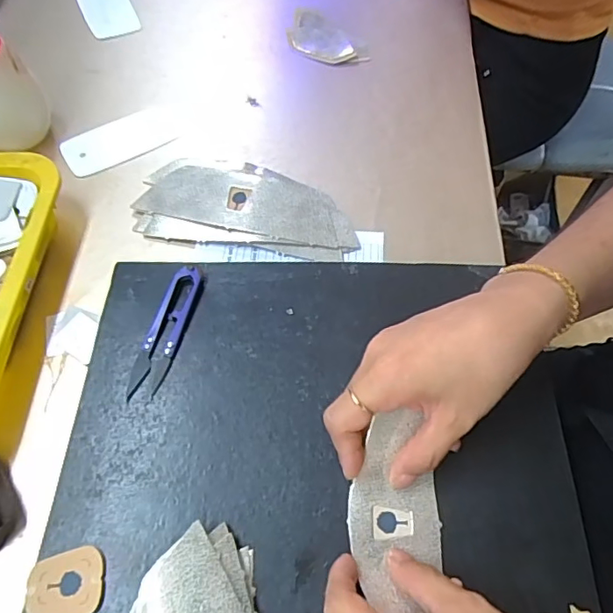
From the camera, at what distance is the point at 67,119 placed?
0.494 metres

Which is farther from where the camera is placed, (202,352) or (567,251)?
(202,352)

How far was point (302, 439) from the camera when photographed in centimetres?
31.8

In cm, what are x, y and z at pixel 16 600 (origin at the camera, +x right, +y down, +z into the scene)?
(-16.6, 16.8, 29.9)

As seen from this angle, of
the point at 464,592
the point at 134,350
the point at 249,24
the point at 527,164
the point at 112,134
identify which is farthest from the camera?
the point at 527,164

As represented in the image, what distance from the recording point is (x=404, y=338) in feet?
0.914

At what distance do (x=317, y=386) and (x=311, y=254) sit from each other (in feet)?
0.398

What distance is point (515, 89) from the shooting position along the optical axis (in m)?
0.654

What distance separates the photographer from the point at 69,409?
0.351m

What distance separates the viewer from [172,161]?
1.513 ft

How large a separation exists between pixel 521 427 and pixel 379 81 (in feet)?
1.222

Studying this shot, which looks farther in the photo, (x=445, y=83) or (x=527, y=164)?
(x=527, y=164)

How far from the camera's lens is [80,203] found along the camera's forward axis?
0.442 meters

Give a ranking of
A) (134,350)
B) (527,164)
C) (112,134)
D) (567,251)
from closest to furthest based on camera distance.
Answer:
(567,251) → (134,350) → (112,134) → (527,164)

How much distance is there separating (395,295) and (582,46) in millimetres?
483

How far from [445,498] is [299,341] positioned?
13.4 centimetres

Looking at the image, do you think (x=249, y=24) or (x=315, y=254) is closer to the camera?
(x=315, y=254)

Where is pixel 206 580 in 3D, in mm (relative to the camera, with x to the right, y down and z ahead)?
(-51, 140, 264)

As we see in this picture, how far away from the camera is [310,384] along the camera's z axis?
1.105ft

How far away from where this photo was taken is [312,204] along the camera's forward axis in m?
0.423

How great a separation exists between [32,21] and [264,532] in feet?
1.887

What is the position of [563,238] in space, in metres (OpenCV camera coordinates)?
(0.162, -0.042, 0.322)

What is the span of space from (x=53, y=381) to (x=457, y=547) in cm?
28.3
